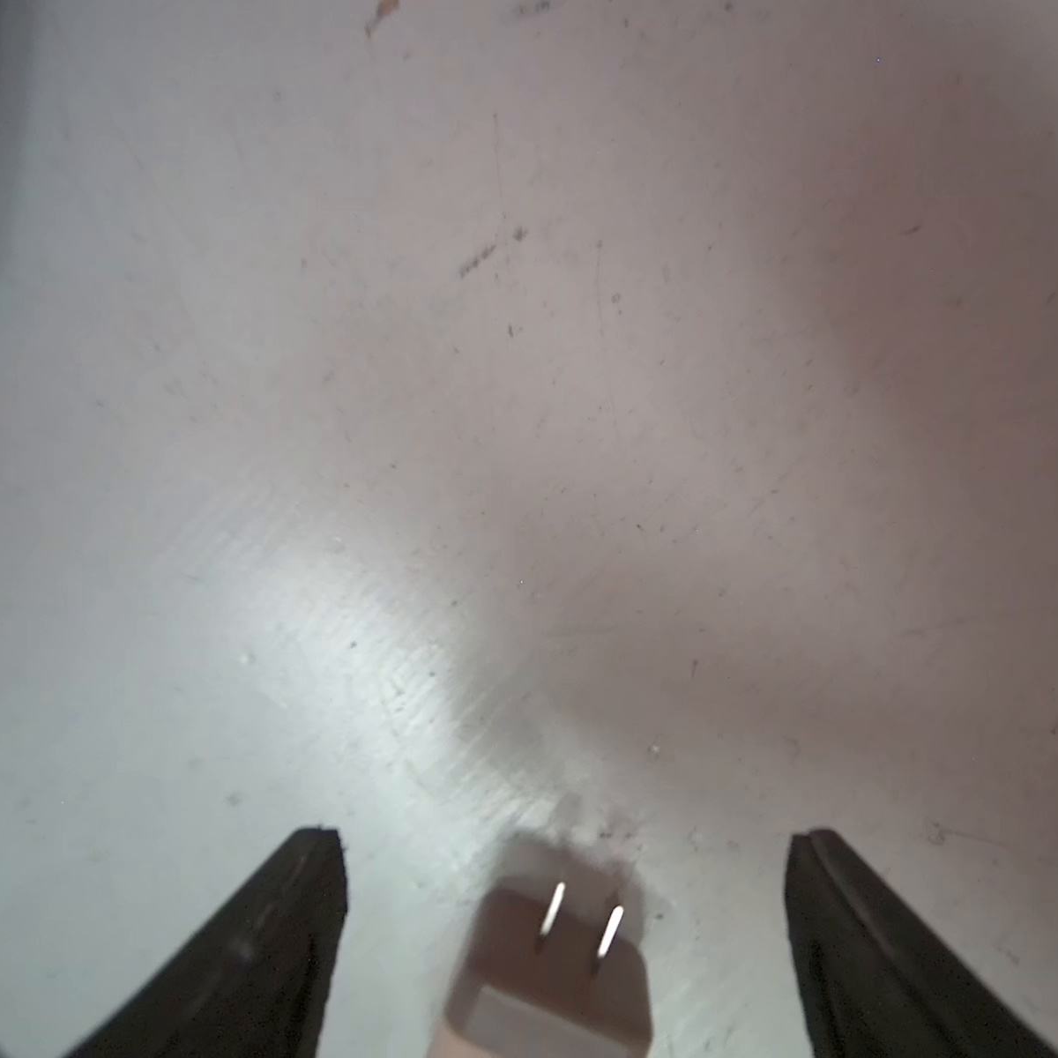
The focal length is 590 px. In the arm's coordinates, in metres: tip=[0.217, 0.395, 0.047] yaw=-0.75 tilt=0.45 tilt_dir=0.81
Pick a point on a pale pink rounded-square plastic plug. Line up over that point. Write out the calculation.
Pale pink rounded-square plastic plug: at (549, 987)
Spot straight below the gripper: (584, 759)
Offset right in the picture ≈ -0.007 m
Offset up in the picture ≈ -0.035 m
Picture right, in the arm's axes = (cos(yaw), sin(yaw)) = (cos(-0.75), sin(-0.75)) = (0.732, -0.682)
Picture up, in the arm's axes = (-sin(yaw), cos(yaw)) = (0.682, 0.732)
Move = offset right × picture right + offset up × picture up = -0.007 × (0.732, -0.682) + (-0.035) × (0.682, 0.732) = (-0.029, -0.021) m
Target = tip + move = (0.217, 0.395) + (-0.029, -0.021) = (0.188, 0.374) m
Distance to move = √((-0.029)² + (-0.021)²) = 0.036 m
Already lined up (within 0.02 m)? 0.036 ≥ 0.02, so no
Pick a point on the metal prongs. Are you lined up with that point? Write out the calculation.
Metal prongs: at (606, 943)
Spot straight below the gripper: (584, 759)
Offset right in the picture ≈ 0.005 m
Offset up in the picture ≈ -0.038 m
Picture right, in the arm's axes = (cos(yaw), sin(yaw)) = (cos(-0.75), sin(-0.75)) = (0.732, -0.682)
Picture up, in the arm's axes = (-sin(yaw), cos(yaw)) = (0.682, 0.732)
Move = offset right × picture right + offset up × picture up = 0.005 × (0.732, -0.682) + (-0.038) × (0.682, 0.732) = (-0.022, -0.031) m
Target = tip + move = (0.217, 0.395) + (-0.022, -0.031) = (0.195, 0.364) m
Distance to move = √((-0.022)² + (-0.031)²) = 0.038 m
Lined up (within 0.02 m)? 0.038 ≥ 0.02, so no
